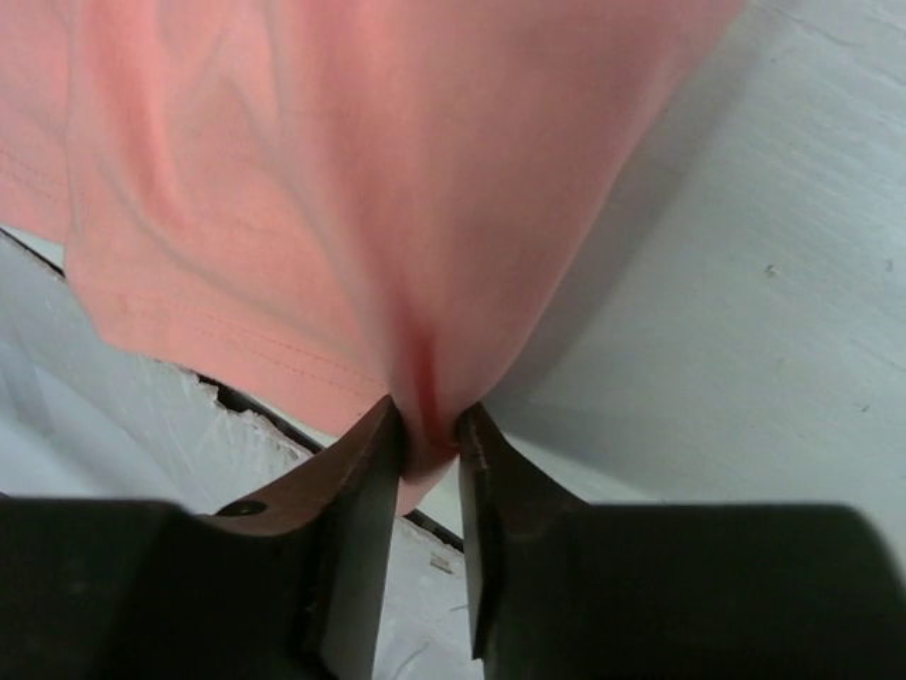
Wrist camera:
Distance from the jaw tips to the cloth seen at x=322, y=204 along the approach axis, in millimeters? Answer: 13 mm from the fingertips.
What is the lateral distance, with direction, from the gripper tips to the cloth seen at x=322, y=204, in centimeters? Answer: It's 2.1 cm to the left.
